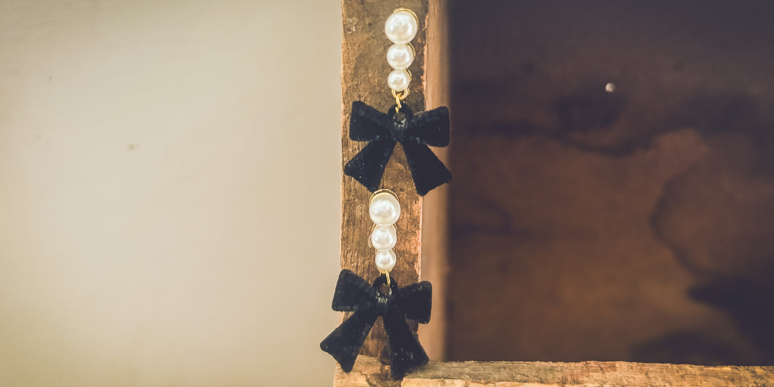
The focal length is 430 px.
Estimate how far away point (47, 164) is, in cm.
16.4
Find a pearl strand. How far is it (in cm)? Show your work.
Location: (401, 47)
Opposite edges: (398, 91), (403, 8)
Apparent size = sqrt((403 - 398)^2 + (91 - 8)^2) = 83 px
Physical size ≈ 2.1 cm
Distance = focal length * physical size / apparent size = 430 * 2.1 / 83 = 10.9 cm
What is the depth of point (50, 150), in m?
0.163
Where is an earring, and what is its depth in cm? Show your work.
Location: (380, 300)
Opposite edges: (384, 189), (392, 377)
Apparent size = sqrt((392 - 384)^2 + (377 - 189)^2) = 188 px
Physical size ≈ 5.1 cm
Distance = focal length * physical size / apparent size = 430 * 5.1 / 188 = 11.7 cm
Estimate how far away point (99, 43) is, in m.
0.160
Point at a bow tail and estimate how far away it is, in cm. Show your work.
Location: (403, 345)
Opposite edges: (391, 310), (410, 369)
Apparent size = sqrt((410 - 391)^2 + (369 - 310)^2) = 62 px
Physical size ≈ 1.7 cm
Distance = focal length * physical size / apparent size = 430 * 1.7 / 62 = 11.8 cm
